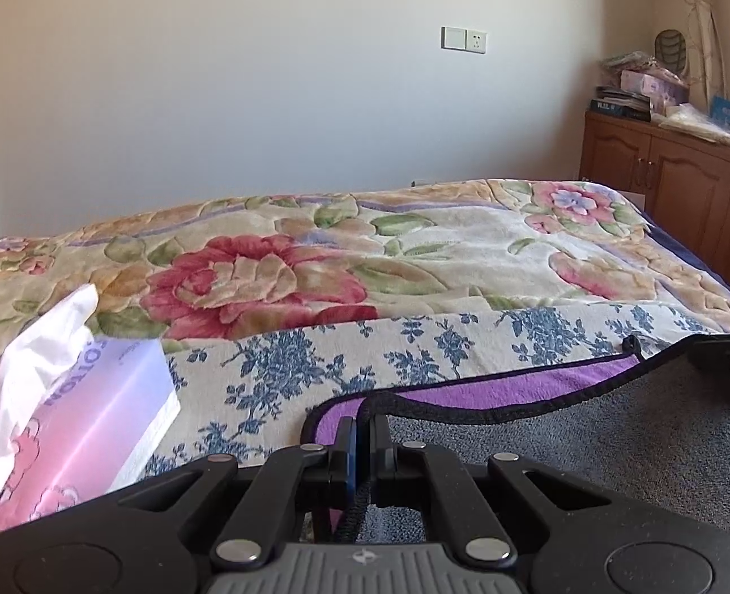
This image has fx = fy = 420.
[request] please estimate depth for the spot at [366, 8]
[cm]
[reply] 117.3cm
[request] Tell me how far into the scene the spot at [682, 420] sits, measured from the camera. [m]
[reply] 0.181m
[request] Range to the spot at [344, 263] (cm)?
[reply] 51.8cm
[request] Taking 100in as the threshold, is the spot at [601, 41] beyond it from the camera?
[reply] no
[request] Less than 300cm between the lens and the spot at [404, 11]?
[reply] yes
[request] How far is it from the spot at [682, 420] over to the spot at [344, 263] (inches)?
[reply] 16.1in
